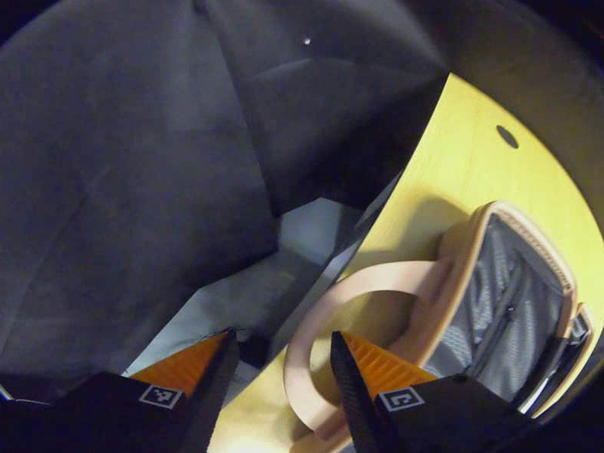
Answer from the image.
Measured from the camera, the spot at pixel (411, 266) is 158 mm away.
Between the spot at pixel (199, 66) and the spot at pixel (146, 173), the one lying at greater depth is the spot at pixel (146, 173).
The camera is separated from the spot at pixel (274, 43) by 291 mm.
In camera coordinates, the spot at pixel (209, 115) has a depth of 329 mm.
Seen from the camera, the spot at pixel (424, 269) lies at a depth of 158 mm.
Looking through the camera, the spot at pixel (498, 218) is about 155 mm away.
